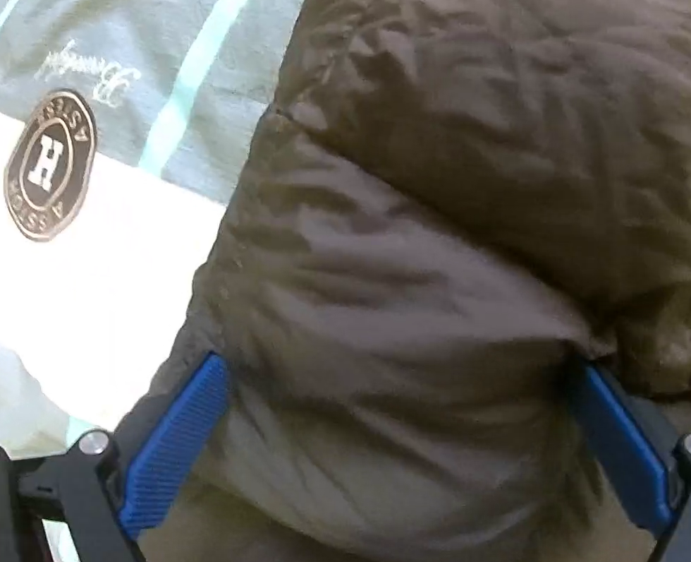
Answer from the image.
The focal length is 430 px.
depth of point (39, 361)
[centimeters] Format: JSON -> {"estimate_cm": 19.3}
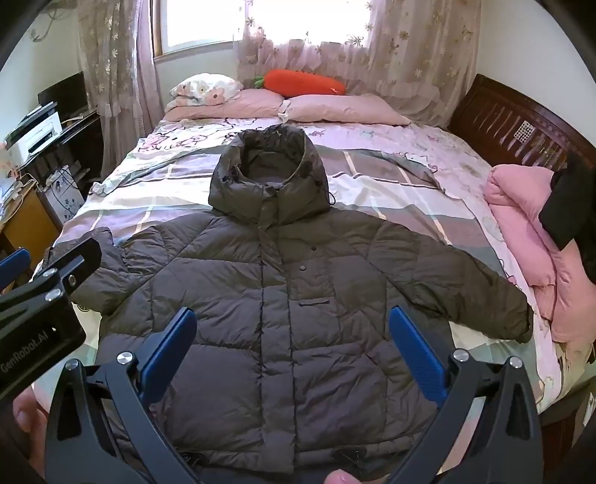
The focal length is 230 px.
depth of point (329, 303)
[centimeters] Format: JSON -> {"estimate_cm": 36.8}
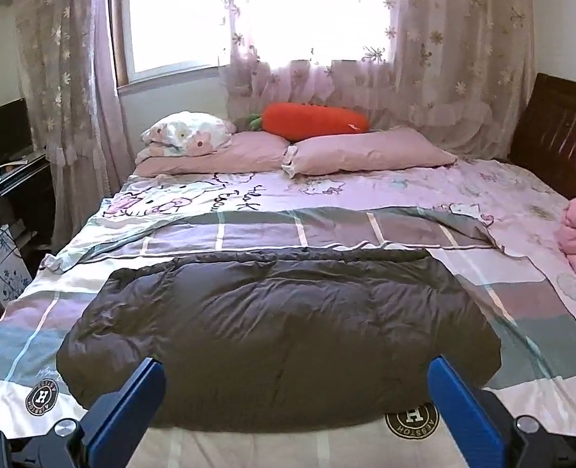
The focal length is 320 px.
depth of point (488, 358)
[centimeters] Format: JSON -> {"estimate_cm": 33.7}
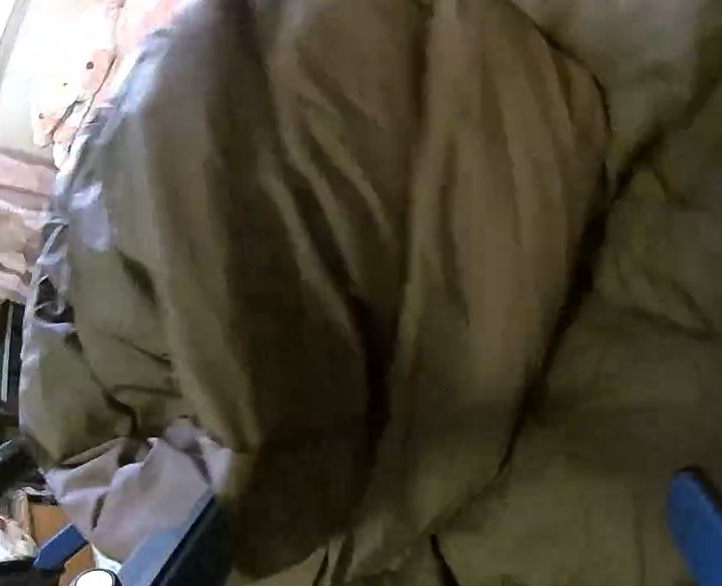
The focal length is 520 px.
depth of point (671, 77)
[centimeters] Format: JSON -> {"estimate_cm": 14.4}
